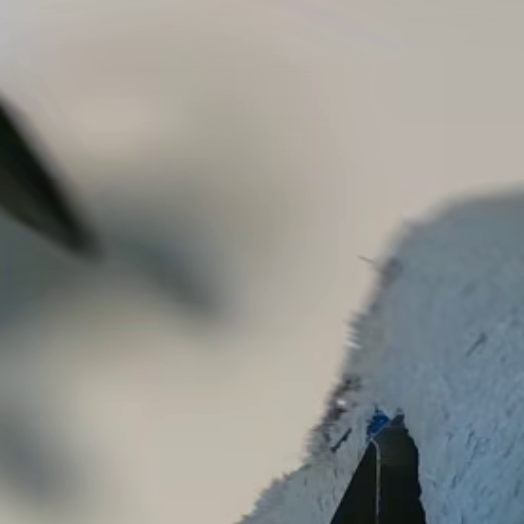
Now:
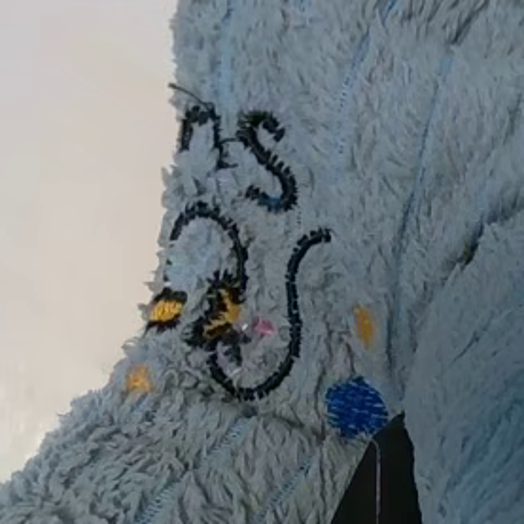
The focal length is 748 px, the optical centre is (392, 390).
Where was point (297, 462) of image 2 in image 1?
out of view
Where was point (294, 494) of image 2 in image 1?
out of view
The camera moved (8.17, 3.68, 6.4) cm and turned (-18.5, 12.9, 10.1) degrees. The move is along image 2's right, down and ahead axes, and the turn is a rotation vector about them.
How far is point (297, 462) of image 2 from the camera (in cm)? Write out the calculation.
Match in image 1: out of view, so can't triangulate
Depth ≈ 12.6 cm
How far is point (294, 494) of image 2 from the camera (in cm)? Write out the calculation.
Match in image 1: out of view, so can't triangulate
Depth ≈ 12.3 cm
